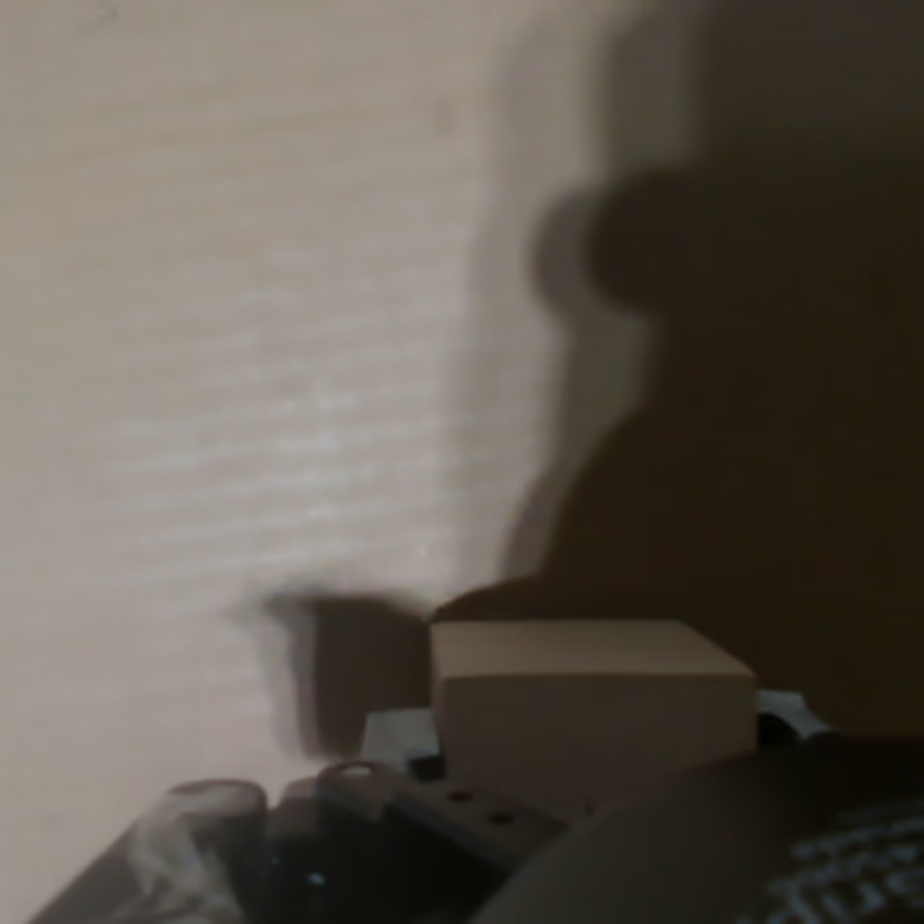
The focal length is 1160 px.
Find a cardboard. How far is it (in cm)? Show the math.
Position in the image: (583, 707)
Edges: (437, 721), (755, 721)
Apparent span = 755 - 437 = 318 px
Physical span ~ 4.5 cm
Distance = focal length * physical span / apparent span = 1160 * 4.5 / 318 = 16.4 cm
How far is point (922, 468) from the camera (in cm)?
23.8
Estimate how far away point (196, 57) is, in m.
0.237
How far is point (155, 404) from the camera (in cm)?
24.2
